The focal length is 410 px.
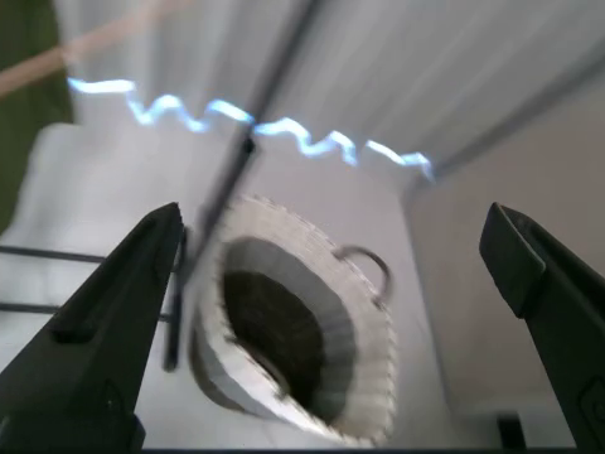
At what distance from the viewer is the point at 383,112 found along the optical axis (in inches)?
55.61

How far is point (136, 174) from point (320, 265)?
2.187ft

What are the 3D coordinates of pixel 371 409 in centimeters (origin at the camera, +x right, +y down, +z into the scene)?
(13.9, 37.1, 82.9)

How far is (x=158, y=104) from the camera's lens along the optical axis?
1.322m

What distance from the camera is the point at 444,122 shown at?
150.8 centimetres

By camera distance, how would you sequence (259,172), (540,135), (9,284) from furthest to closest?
1. (259,172)
2. (540,135)
3. (9,284)

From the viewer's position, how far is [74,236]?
3.609ft

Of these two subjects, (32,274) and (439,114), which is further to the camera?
(439,114)

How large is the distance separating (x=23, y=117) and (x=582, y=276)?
783mm

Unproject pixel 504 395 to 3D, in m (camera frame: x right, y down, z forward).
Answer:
(0.590, 0.491, 1.182)

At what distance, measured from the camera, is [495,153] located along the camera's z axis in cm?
131.6

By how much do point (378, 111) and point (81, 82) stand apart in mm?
967

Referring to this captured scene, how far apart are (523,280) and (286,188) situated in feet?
4.213

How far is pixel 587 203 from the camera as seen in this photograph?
1.053 meters

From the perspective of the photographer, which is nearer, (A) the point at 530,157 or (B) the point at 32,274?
(B) the point at 32,274

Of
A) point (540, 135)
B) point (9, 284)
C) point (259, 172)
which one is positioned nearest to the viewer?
point (9, 284)

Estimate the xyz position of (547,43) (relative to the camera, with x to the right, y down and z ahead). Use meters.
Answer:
(0.721, -0.540, 1.192)

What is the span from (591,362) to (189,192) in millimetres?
1247

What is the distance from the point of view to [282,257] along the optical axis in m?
1.009

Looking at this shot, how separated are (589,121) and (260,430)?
3.957ft

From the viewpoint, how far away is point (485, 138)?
1565 millimetres

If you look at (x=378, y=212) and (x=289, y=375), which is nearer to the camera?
(x=289, y=375)

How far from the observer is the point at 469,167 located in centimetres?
139.7
